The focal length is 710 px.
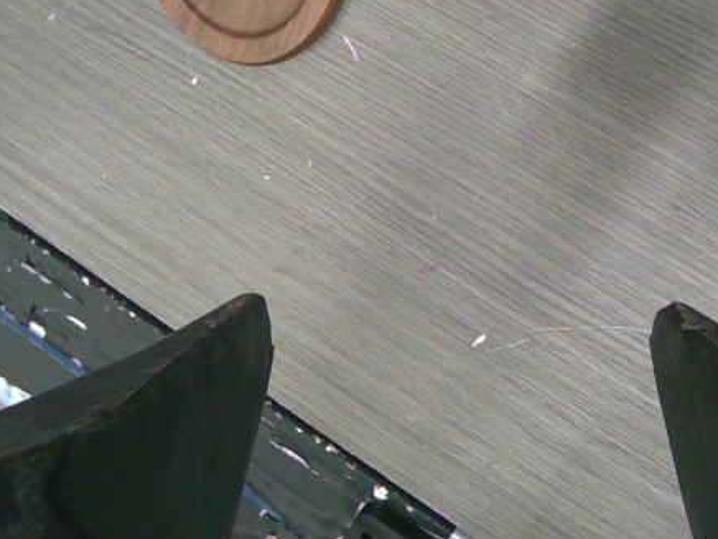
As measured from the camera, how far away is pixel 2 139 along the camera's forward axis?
0.378 m

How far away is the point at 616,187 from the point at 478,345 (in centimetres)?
9.0

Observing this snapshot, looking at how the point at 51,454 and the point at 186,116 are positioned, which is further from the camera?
the point at 186,116

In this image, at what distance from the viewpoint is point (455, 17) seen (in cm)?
23.9

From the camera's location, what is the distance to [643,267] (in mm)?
241

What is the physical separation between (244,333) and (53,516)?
2.36 inches

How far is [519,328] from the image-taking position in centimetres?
27.6

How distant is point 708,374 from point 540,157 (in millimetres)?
147

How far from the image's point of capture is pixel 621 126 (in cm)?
22.5

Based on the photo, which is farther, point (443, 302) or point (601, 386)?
point (443, 302)

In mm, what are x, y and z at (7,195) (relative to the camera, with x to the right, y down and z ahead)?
(-177, -39, 394)

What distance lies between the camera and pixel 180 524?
111 millimetres

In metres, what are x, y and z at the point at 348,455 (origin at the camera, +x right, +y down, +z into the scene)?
(-0.003, 0.089, 0.354)

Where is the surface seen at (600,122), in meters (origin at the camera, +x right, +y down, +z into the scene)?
(0.081, -0.049, 0.228)

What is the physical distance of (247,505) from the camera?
397 mm

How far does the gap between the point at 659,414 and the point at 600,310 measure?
0.048 meters

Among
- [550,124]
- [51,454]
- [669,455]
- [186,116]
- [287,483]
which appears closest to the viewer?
[51,454]

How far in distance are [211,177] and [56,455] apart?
0.824ft

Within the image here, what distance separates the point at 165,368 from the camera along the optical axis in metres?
0.108

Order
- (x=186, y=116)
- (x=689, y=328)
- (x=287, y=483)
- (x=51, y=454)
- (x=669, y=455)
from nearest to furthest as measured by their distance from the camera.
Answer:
(x=51, y=454) → (x=689, y=328) → (x=669, y=455) → (x=186, y=116) → (x=287, y=483)

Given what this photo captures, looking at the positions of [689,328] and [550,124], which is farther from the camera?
[550,124]

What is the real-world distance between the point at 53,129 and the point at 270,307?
135mm

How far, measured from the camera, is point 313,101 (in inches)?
11.06
